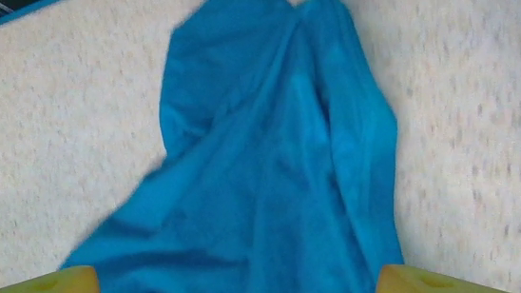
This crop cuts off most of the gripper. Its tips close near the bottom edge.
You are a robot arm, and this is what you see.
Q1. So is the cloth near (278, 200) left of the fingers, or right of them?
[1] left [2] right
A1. [2]

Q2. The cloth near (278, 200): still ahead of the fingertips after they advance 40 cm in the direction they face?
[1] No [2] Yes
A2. [1]

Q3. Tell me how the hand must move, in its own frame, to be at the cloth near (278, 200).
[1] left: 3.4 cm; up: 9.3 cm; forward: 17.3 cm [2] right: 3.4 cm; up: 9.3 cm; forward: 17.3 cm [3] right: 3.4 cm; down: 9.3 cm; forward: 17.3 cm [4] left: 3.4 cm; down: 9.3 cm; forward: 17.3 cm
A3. [3]

